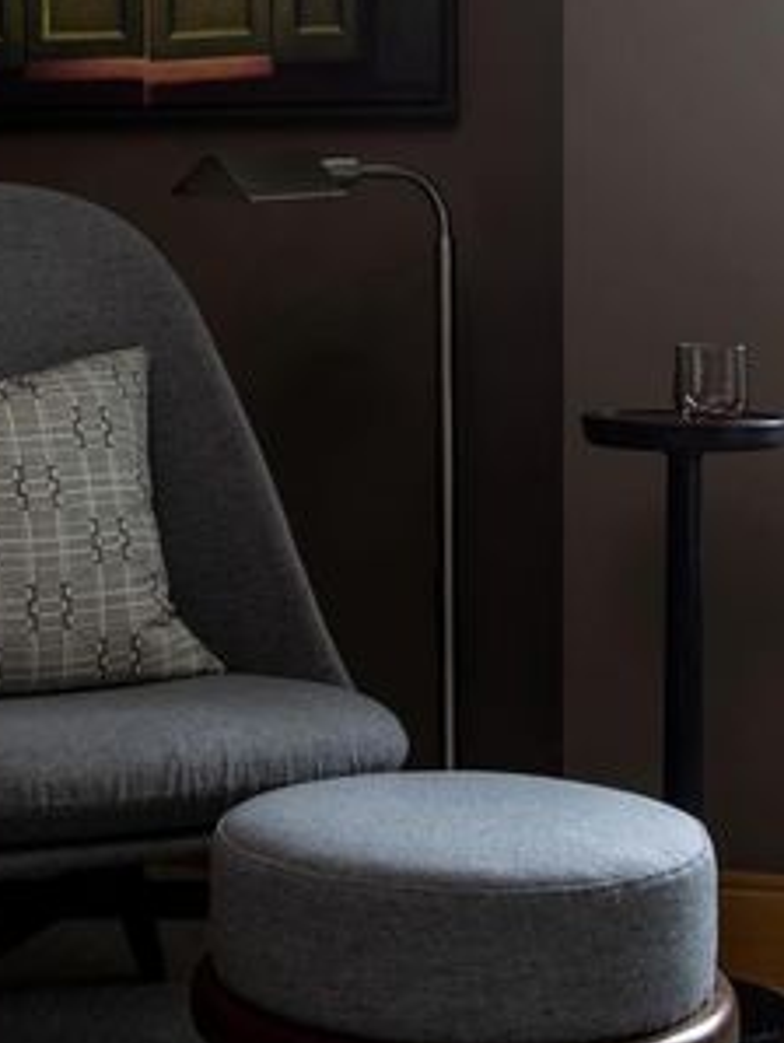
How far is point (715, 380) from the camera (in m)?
2.75
